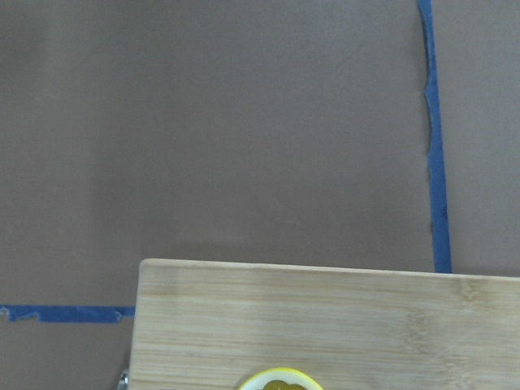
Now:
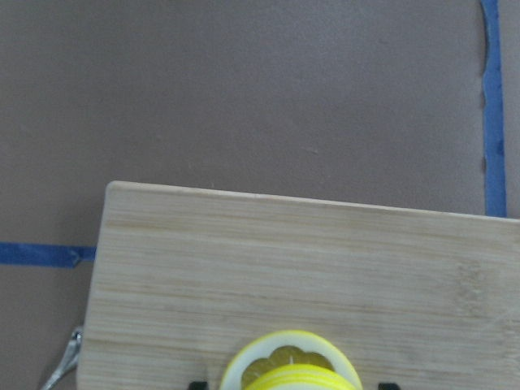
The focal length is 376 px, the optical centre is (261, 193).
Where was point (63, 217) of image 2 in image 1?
[108, 285]
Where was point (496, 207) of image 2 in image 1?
[443, 261]
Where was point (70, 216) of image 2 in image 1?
[113, 284]
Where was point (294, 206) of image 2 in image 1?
[279, 273]
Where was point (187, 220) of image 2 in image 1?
[200, 287]
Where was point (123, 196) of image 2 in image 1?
[152, 271]
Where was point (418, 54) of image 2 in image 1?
[375, 140]
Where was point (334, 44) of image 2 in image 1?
[308, 136]
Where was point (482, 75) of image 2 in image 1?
[427, 154]
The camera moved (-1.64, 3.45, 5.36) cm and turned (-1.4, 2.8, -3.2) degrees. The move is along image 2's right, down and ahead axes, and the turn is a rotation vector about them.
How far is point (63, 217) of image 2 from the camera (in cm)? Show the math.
In image 1: (108, 285)
Lens distortion: small
Without the rotation = (108, 285) rotated by (1.4, -2.8, 3.2) degrees = (82, 268)
Parallax in y = 268 - 217 = 51 px
Pixels from centre = 268 - 193 = 75 px
Depth = (focal length * move down - pixels from centre * move ahead) / parallax = (376 * 3.45 - 75 * 5.36) / 51 = (1297.2 - 402) / 51 = 895.2 / 51 = 17.6 cm
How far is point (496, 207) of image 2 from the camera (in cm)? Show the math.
In image 1: (443, 261)
Lens distortion: small
Without the rotation = (443, 261) rotated by (1.4, -2.8, 3.2) degrees = (416, 259)
Parallax in x = 416 - 496 = -80 px
Pixels from centre = 416 - 261 = 155 px
Depth = (focal length * move right - pixels from centre * move ahead) / parallax = (376 * (-1.64) - 155 * 5.36) / (-80) = (-616.64 - 830.8) / (-80) = -1447.44 / (-80) = 18.1 cm
